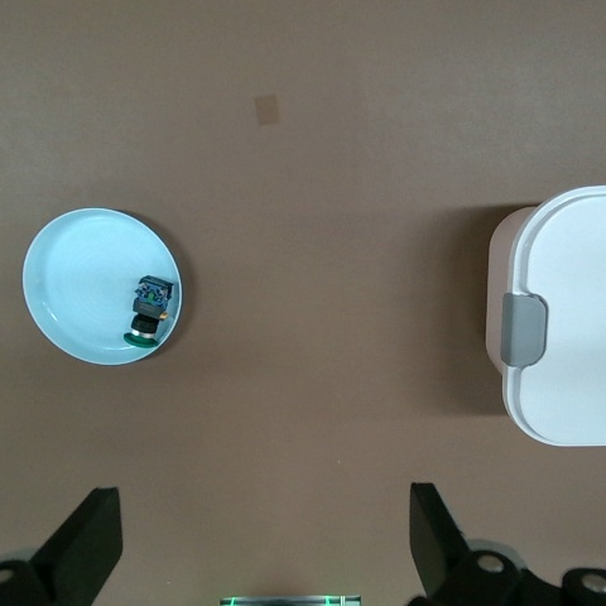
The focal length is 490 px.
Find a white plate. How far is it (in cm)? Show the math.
Location: (89, 258)
Edge pixels: (49, 338), (155, 233)
Size in the image = √((155 - 49)² + (338 - 233)²) = 149 px
True size ≈ 18.5 cm
Distance = focal length × true size / size in the image = 490 × 18.5 / 149 = 60.8 cm
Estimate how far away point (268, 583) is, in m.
0.680
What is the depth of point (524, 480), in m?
0.629
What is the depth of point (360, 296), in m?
0.576
